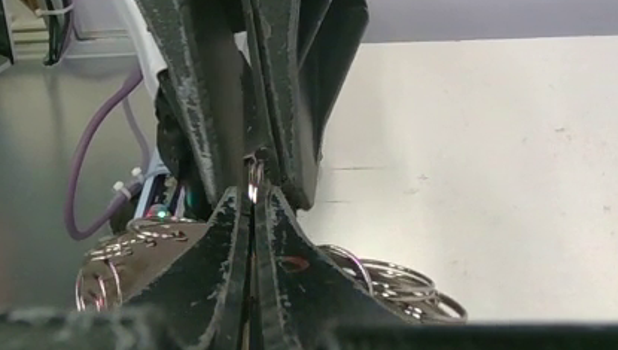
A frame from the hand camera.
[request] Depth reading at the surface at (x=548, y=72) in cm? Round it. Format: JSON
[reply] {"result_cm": 69}
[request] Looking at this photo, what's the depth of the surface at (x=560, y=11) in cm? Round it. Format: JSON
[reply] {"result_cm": 76}
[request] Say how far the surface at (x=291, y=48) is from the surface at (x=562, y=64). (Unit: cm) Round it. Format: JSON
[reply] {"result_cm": 60}
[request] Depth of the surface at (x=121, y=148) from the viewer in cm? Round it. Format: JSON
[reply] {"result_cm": 64}
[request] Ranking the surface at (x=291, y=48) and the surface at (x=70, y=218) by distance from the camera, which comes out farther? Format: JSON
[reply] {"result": "surface at (x=70, y=218)"}
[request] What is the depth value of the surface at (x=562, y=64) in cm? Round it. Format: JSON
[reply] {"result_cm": 70}
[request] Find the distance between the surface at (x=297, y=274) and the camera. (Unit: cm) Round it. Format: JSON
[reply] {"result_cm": 9}
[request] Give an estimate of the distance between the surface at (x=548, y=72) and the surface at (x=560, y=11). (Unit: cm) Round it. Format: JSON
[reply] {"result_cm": 12}
